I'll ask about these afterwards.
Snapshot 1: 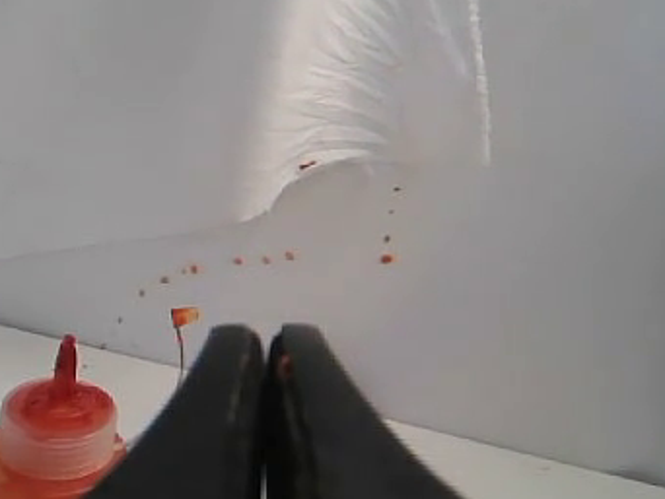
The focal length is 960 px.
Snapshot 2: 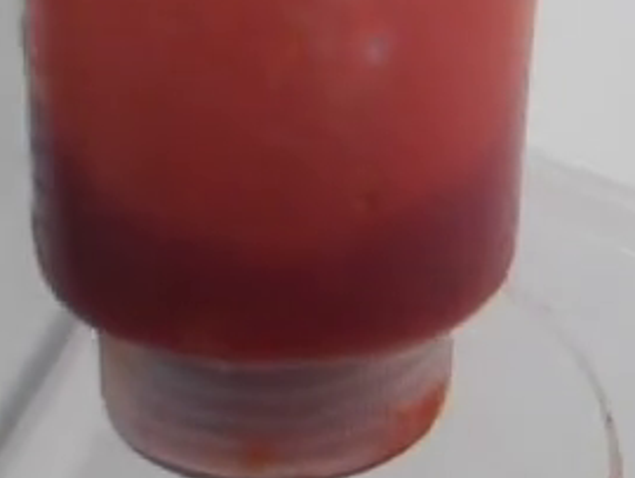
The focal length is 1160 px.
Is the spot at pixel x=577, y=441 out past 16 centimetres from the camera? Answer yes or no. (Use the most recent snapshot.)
yes
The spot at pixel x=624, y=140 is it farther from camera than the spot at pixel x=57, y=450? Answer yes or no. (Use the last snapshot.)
yes
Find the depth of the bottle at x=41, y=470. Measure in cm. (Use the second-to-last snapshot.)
42.7 centimetres
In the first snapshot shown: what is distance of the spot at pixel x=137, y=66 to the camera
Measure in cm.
73.4 centimetres
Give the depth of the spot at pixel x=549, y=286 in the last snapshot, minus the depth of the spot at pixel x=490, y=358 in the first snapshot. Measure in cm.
-46.3 centimetres
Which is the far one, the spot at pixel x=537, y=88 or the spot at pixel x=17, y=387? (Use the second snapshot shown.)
the spot at pixel x=537, y=88
